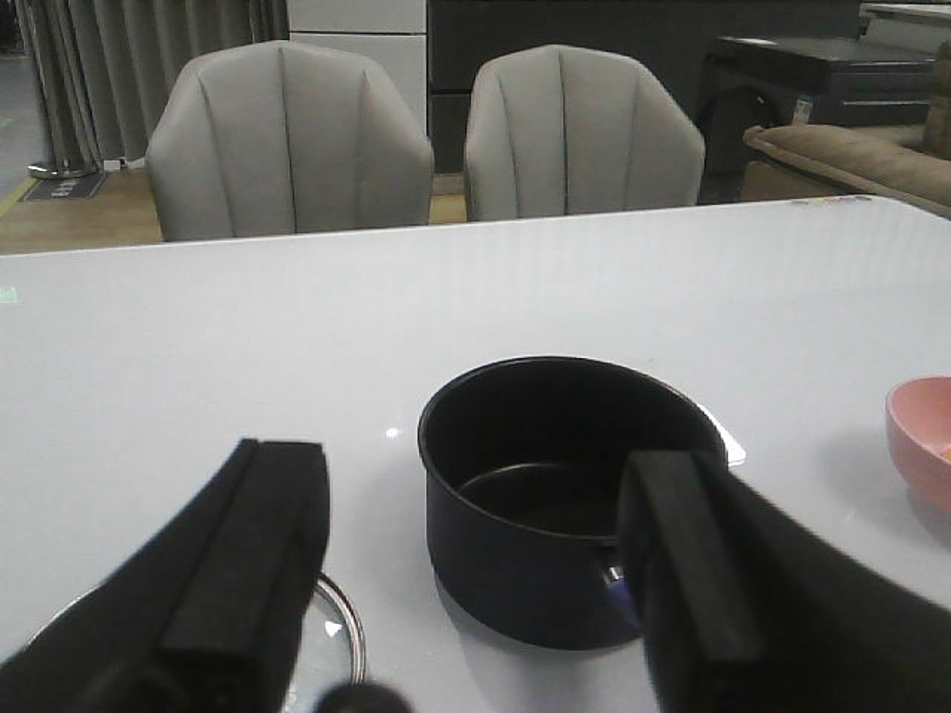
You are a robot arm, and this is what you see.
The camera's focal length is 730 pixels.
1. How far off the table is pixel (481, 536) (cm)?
6.9 cm
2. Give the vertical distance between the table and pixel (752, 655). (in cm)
26.0 cm
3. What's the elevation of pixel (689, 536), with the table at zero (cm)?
26.0 cm
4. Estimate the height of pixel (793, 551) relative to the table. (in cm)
26.6 cm
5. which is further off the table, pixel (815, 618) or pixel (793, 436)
pixel (815, 618)
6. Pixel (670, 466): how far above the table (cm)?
26.0 cm
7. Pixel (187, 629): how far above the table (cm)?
26.5 cm
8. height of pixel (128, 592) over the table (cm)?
26.5 cm
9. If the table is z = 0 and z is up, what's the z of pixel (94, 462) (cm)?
0.0 cm
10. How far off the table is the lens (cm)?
32.7 cm
